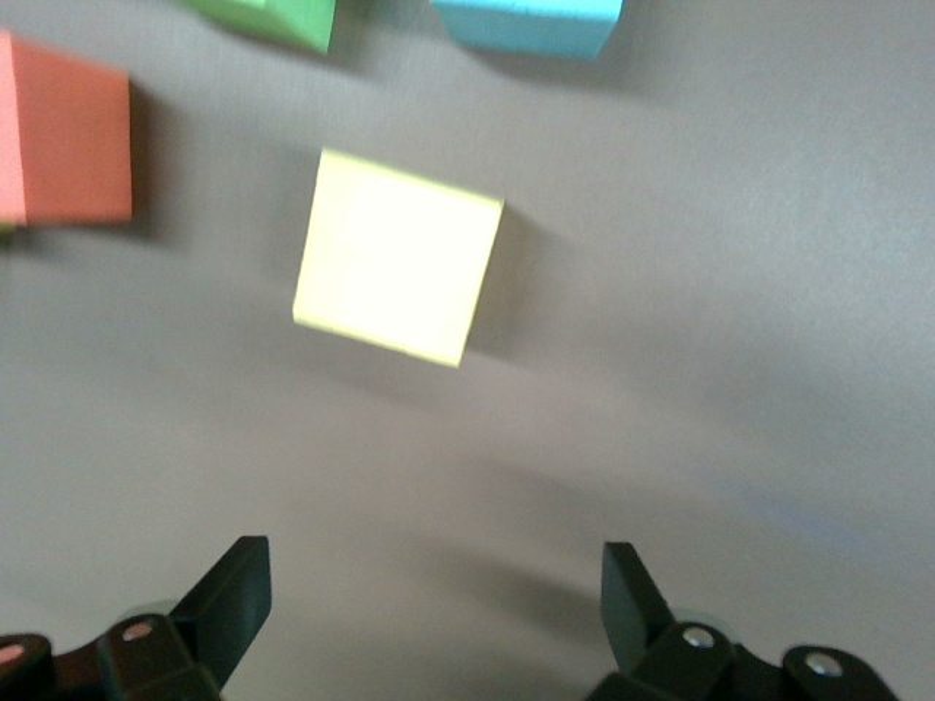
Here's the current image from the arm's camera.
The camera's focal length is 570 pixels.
Suppose a fan blew on the orange block at (63, 102) from the side that faces the centre of the picture. Which way would it get pushed, left or right? left
To keep a tool well away from the pale yellow block at (401, 241), on which side of the light blue block at (563, 28) should it wait, right or left in the image? right
Taking the top-left corner as the origin, which would have the minimum y pixel coordinate, the pale yellow block at (401, 241) or the orange block at (63, 102)? the orange block
Seen from the reverse side of a transparent slide of this photo, which side of the green block at (303, 22) is the orange block at (63, 102) on: left or right? right
If the robot must leave behind whichever item appears nearer the top of the photo, which of the pale yellow block at (401, 241) or the orange block at (63, 102) does it take? the pale yellow block
